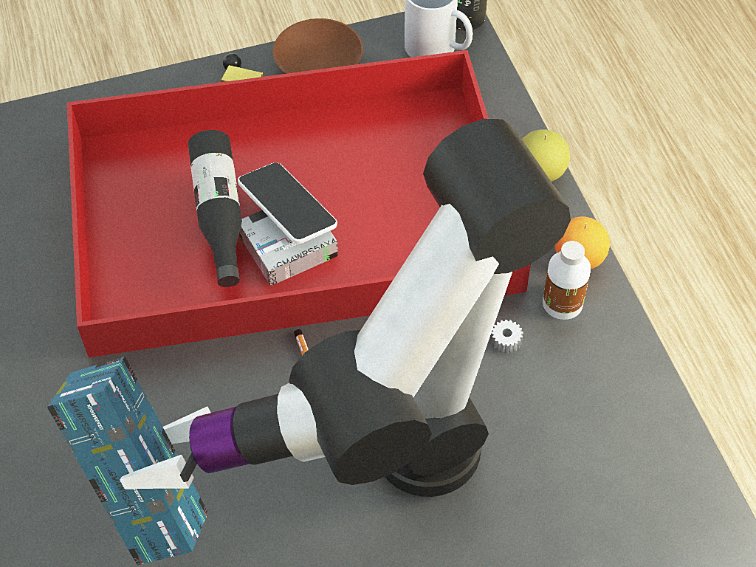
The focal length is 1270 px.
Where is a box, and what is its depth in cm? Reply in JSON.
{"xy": [120, 448], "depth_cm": 128.3}
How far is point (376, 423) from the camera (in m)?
1.179
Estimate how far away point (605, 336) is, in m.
1.707
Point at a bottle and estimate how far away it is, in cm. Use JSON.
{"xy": [217, 200], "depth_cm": 173.5}
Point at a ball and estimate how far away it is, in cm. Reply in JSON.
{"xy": [232, 60], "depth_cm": 197.6}
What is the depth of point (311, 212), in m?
1.766
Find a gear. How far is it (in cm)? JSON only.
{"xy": [510, 338], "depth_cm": 168.4}
